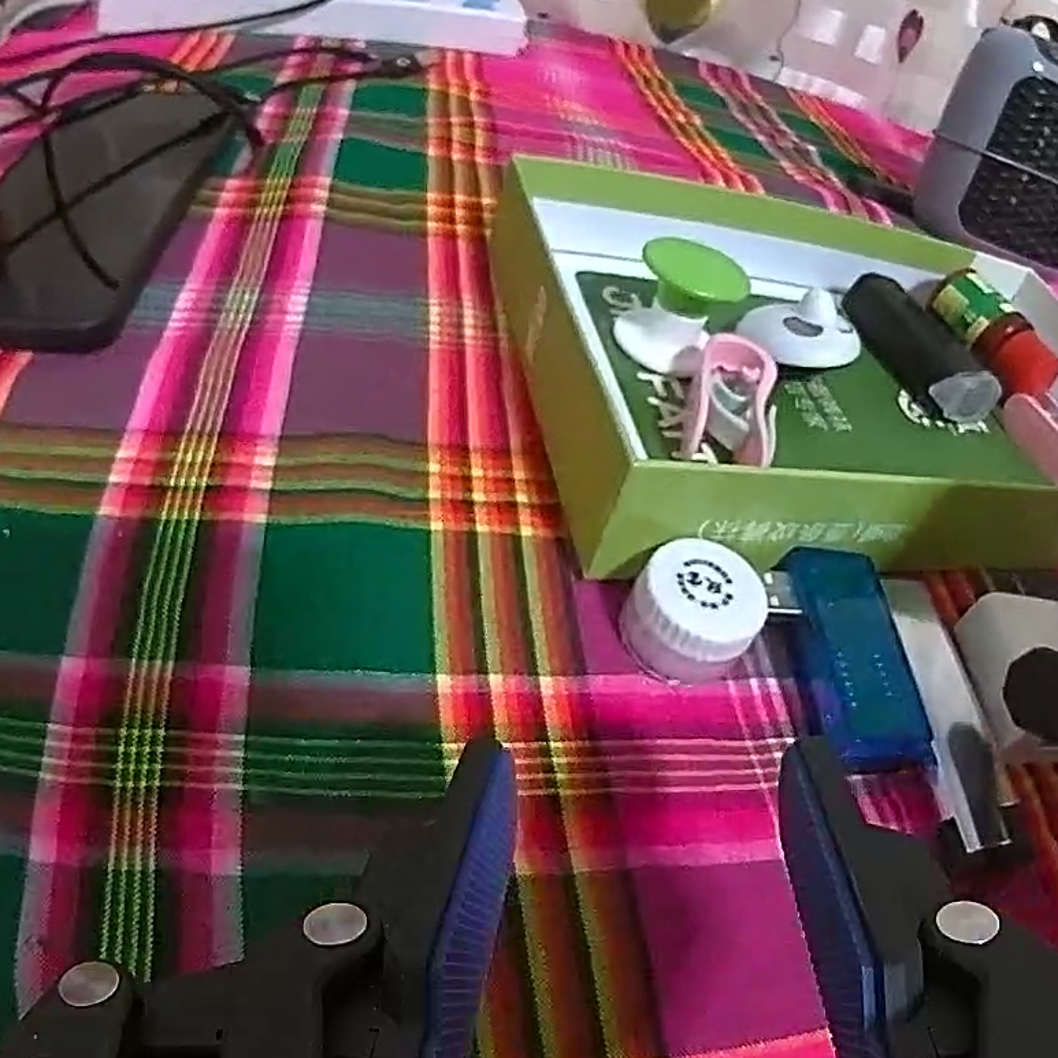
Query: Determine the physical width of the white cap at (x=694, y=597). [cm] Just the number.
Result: 2.7
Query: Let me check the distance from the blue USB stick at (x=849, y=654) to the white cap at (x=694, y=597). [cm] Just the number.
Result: 3.7
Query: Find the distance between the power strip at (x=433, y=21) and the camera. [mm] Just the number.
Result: 395
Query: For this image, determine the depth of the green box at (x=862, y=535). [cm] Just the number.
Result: 19.6
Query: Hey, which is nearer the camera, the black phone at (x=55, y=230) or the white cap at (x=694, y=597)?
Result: white cap
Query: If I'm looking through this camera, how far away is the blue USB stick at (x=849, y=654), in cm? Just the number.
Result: 17.5
